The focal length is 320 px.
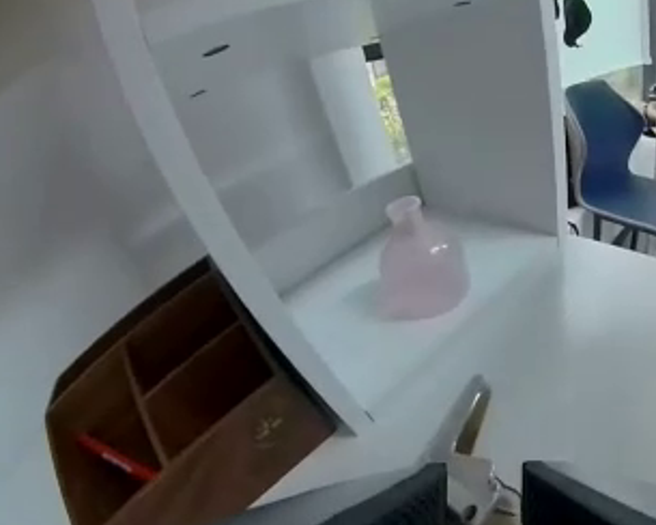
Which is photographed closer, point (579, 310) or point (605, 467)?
point (605, 467)

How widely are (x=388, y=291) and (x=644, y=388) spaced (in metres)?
0.21

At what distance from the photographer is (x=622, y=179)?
0.88 meters

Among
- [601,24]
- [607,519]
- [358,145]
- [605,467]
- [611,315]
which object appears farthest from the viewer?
[601,24]

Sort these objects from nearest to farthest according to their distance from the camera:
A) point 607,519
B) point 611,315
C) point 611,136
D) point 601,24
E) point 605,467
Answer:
point 607,519 < point 605,467 < point 611,315 < point 611,136 < point 601,24

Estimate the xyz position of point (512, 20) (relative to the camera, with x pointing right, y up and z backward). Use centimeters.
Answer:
(12.5, 20.4, -20.6)

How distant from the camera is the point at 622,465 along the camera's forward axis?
10.2 cm

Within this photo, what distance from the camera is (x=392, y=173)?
43.1 centimetres

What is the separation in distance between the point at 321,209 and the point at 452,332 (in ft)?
0.76

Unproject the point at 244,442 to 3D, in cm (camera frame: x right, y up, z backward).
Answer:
(-5.9, -10.8, -19.8)

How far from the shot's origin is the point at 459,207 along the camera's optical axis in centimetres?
38.3

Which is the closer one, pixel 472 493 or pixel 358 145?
pixel 472 493

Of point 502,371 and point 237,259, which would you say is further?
point 502,371

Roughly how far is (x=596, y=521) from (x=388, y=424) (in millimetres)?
172

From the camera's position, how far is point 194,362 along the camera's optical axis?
0.749ft

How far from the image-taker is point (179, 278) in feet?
1.00

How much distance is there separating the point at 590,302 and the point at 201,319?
31.2 centimetres

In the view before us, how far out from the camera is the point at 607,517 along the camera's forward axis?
40 mm

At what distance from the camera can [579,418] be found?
137 mm

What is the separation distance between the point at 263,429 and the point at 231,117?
37.5cm

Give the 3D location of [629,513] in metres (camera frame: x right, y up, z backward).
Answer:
(0.063, -0.059, -0.039)

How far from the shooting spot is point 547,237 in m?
0.28

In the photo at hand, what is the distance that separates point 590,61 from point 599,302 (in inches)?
73.27
